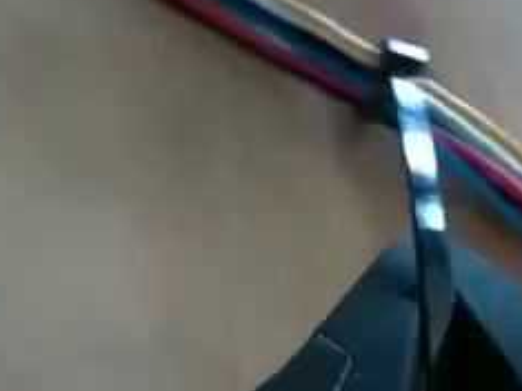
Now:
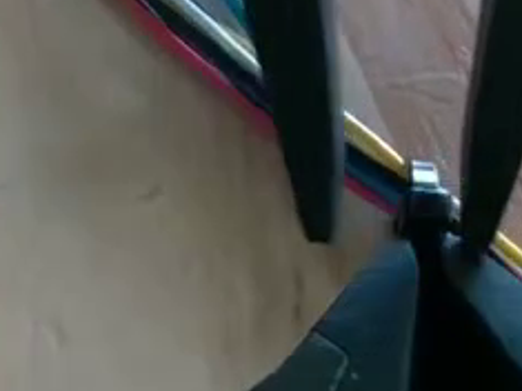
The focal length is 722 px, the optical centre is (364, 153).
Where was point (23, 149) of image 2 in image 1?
out of view
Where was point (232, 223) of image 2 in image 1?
[146, 91]
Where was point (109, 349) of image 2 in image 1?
[26, 191]
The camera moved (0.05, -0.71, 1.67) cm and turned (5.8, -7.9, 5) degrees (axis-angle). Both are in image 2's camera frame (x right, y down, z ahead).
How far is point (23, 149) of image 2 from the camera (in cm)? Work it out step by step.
Match in image 1: out of view, so can't triangulate
Estimated depth: about 13.4 cm
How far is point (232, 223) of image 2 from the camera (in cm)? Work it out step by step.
Match in image 1: (146, 91)
Lens distortion: small
Corrected for the turn = (146, 91) rotated by (-5.8, 7.9, -5) degrees = (250, 179)
Parallax in y = 179 - 223 = -44 px
Pixels from centre = 179 - 153 = 26 px
Depth = (focal length * move down - pixels from centre * move ahead) / parallax = (722 * (-0.71) - 26 * 1.67) / (-44) = (-512.62 - 43.42) / (-44) = -556.04 / (-44) = 12.6 cm
